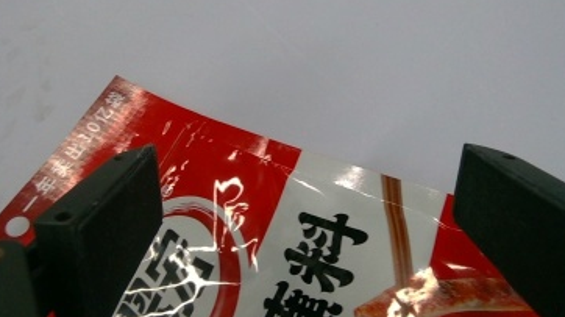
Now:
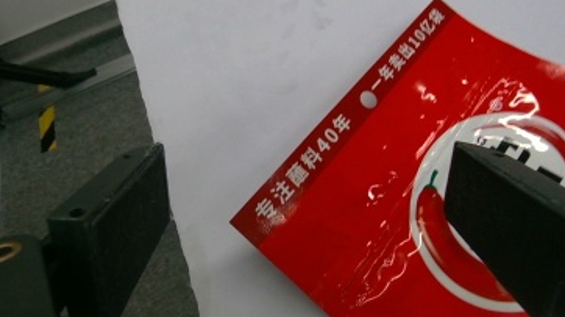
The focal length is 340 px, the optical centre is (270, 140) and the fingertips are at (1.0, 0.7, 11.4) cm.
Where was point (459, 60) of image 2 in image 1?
[139, 143]
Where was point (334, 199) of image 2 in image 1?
out of view
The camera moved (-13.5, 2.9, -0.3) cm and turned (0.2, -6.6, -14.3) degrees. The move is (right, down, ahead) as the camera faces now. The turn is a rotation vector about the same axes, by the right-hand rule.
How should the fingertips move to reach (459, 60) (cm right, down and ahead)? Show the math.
Same point in image 1: (139, 143)
Lens distortion: small
Corrected for the turn = (139, 143) rotated by (-0.2, 6.6, 14.3) degrees = (185, 118)
Parallax in x = 185 - 459 = -274 px
Pixels from centre = 185 - 270 = -85 px
Depth = (focal length * move right - pixels from centre * move ahead) / parallax = (340 * (-13.5) - (-85) * (-0.3)) / (-274) = (-4590 - 25.5) / (-274) = -4615.5 / (-274) = 16.8 cm
Right of the camera = (x - centre x) * depth / focal length = (459 - 270) * 16.8 / 340 = 9.3 cm
Down from the camera = (y - centre y) * depth / focal length = (60 - 140) * 16.8 / 340 = -4.0 cm
Offset = (right, down, depth) - fingertips = (9.3, -4.0, 16.8) - (1.0, 0.7, 11.4) = (8.3, -4.7, 5.4) cm
Between the fingers? no
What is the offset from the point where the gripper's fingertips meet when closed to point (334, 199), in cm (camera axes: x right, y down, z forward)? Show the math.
Same point in image 1: out of view, so can't triangulate
Estimated depth ≈ 13.7 cm
Right of the camera = (x - centre x) * depth / focal length = (334 - 270) * 13.7 / 340 = 2.6 cm
Down from the camera = (y - centre y) * depth / focal length = (199 - 140) * 13.7 / 340 = 2.4 cm
Offset = (right, down, depth) - fingertips = (2.6, 2.4, 13.7) - (1.0, 0.7, 11.4) = (1.6, 1.7, 2.3) cm
Between the fingers? no
